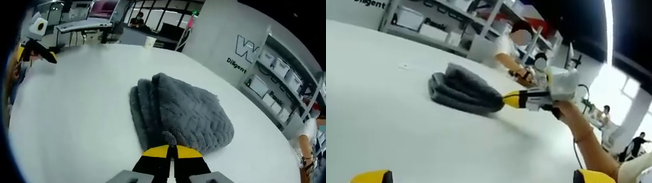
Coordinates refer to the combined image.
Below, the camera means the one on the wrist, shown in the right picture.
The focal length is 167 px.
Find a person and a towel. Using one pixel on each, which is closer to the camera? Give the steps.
Person: pixel (504, 48), depth ≈ 158.0 cm
Towel: pixel (459, 88), depth ≈ 39.1 cm
Comparison: 39.1 < 158.0
Closer to the camera: towel
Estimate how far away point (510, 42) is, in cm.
163.3
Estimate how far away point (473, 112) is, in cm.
41.3
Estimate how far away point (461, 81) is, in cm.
39.3
